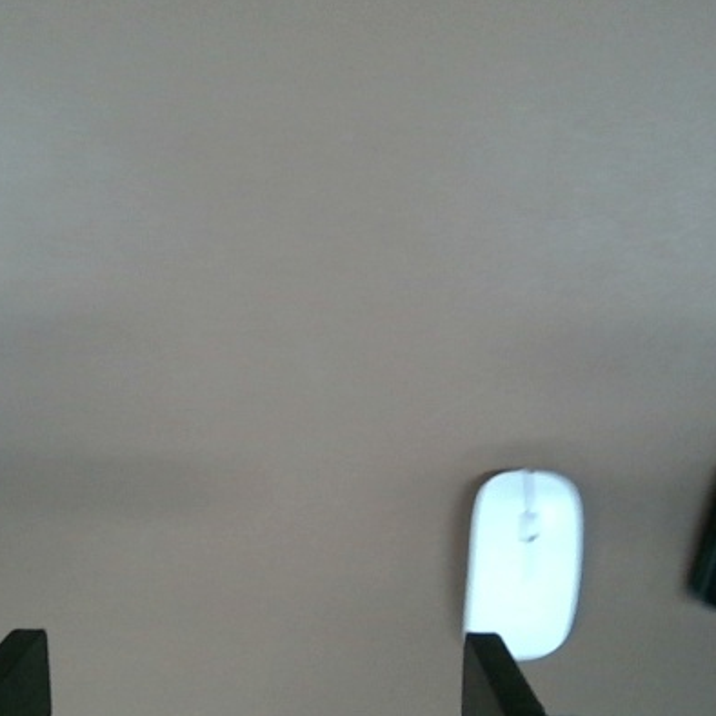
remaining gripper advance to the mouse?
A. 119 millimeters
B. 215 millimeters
B. 215 millimeters
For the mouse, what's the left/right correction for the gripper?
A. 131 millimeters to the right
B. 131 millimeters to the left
A. 131 millimeters to the right
